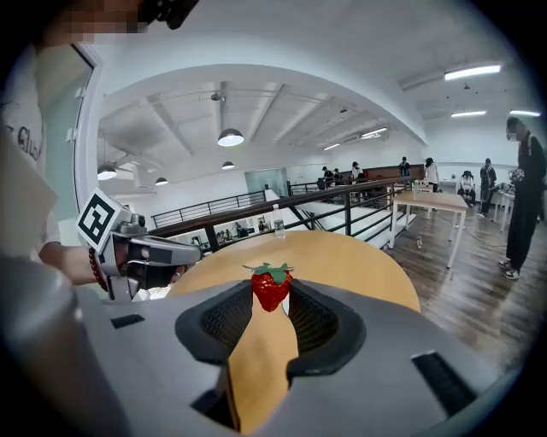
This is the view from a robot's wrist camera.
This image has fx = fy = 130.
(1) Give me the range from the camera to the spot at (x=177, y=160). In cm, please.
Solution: I'd estimate 500.5 centimetres.
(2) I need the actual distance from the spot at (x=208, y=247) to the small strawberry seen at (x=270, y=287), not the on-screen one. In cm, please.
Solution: Close to 91.4 centimetres.
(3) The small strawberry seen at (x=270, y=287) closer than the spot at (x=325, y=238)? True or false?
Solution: True.
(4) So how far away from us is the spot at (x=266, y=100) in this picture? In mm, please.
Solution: It's 2876 millimetres away.
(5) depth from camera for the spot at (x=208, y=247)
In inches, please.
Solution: 34.2 inches.
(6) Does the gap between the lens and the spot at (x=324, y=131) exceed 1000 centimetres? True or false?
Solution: False.
